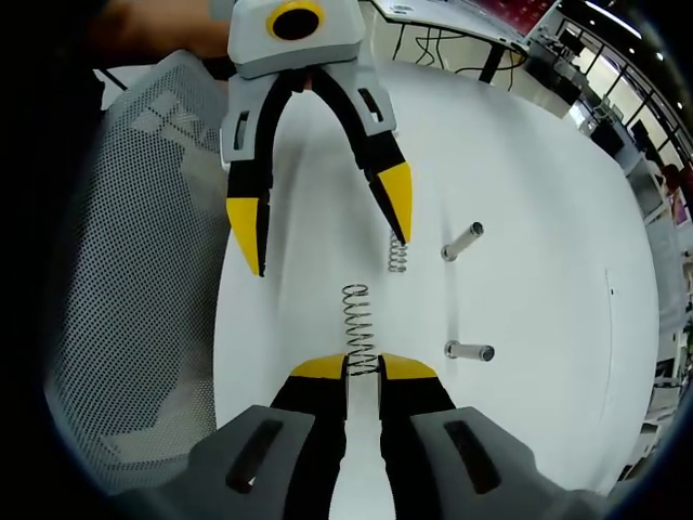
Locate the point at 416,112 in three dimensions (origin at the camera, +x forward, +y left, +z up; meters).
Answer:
(0.280, -0.089, 0.208)

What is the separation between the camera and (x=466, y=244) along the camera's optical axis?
172mm

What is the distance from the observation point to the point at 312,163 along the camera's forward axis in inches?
9.31

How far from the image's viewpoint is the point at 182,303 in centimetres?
16.9

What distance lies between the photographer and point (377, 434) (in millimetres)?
149

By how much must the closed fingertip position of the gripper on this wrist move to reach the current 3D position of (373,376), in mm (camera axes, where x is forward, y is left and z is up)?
(43, -11, -38)

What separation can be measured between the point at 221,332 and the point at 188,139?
0.196m

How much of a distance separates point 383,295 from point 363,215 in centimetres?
7.8

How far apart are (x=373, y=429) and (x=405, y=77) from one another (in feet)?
1.668

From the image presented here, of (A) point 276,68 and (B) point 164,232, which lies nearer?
(A) point 276,68

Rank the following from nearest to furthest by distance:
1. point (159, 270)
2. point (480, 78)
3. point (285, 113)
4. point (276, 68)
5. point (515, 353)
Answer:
point (276, 68), point (159, 270), point (515, 353), point (285, 113), point (480, 78)

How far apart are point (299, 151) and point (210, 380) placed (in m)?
0.272

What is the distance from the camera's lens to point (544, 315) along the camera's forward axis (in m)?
0.188

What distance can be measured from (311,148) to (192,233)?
0.532ft

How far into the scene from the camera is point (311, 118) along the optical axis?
0.264 metres

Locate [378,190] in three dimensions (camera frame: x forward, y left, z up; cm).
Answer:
(12.8, -1.3, 3.7)

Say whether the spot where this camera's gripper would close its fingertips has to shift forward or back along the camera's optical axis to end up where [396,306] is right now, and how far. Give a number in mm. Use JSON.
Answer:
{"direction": "forward", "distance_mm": 64}

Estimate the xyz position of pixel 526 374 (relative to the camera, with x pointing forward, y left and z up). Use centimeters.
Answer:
(16.6, -18.2, -12.7)

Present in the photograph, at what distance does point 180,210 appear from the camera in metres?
0.173

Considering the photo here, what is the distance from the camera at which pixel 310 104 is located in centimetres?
27.6

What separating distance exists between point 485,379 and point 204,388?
275 mm

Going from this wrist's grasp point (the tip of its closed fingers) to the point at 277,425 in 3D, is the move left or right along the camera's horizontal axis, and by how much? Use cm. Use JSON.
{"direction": "left", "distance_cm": 2.7}

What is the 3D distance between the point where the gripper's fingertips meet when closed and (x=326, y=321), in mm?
64

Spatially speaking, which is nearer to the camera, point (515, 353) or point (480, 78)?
point (515, 353)

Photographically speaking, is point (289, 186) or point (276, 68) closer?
point (276, 68)

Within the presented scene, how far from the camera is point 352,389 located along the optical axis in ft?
0.537

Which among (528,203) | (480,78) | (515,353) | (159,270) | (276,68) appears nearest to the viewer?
(276,68)
